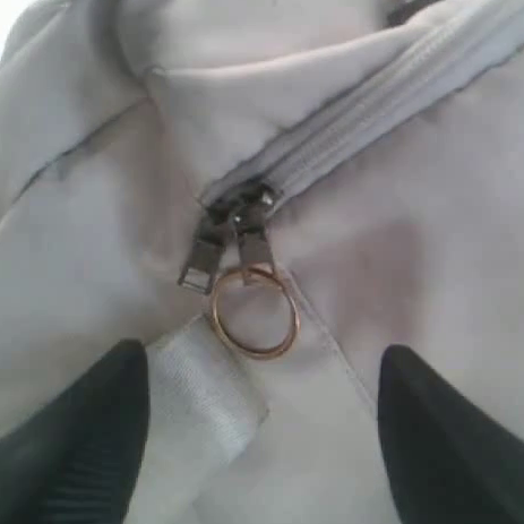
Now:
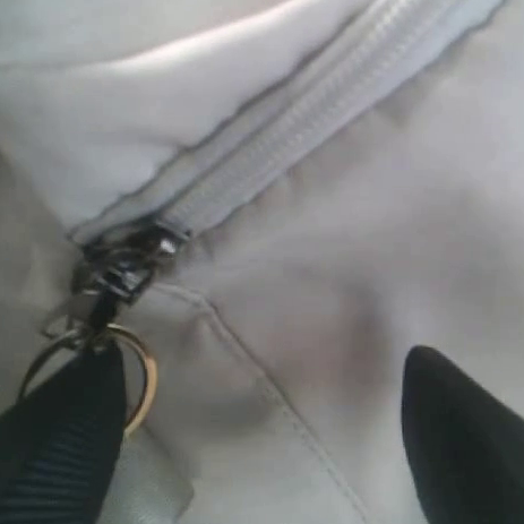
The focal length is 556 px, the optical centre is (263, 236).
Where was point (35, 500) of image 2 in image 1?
on the gripper
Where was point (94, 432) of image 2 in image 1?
on the gripper
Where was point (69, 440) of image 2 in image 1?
on the gripper
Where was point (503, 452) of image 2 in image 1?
on the gripper
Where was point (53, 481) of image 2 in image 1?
on the gripper
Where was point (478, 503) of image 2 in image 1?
on the gripper
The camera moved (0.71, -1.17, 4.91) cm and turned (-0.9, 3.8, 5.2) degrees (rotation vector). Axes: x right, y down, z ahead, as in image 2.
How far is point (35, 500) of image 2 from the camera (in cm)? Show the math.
Match in image 1: it moves with the camera, so can't triangulate
Estimated depth ≈ 7.0 cm
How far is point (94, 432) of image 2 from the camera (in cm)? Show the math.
Match in image 1: it moves with the camera, so can't triangulate
Estimated depth ≈ 9.1 cm
